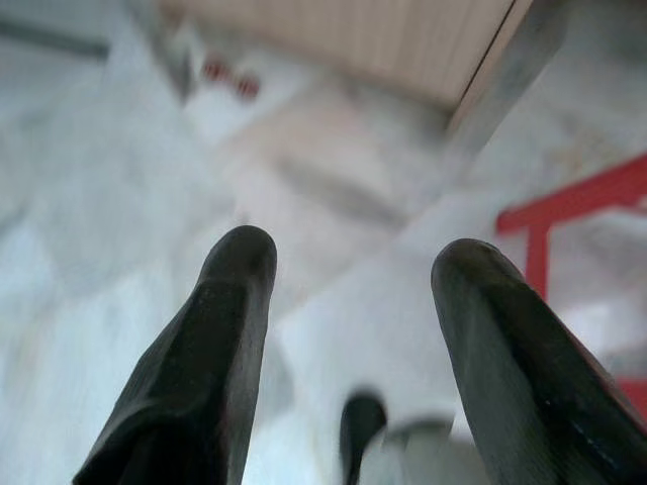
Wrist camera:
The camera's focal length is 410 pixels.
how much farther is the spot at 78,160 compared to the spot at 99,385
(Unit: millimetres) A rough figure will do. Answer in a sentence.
The spot at 78,160 sits deeper in the scene than the spot at 99,385, by 153 millimetres.
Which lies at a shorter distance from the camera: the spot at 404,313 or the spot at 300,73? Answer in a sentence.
Between the spot at 404,313 and the spot at 300,73, the lens is nearest to the spot at 404,313.
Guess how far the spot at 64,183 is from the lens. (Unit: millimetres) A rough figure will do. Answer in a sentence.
Relative to the camera, the spot at 64,183 sits at a depth of 784 millimetres.
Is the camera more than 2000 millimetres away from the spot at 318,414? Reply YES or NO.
NO
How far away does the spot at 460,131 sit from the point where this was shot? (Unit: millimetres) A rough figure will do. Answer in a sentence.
The distance between the lens and the spot at 460,131 is 758 millimetres.
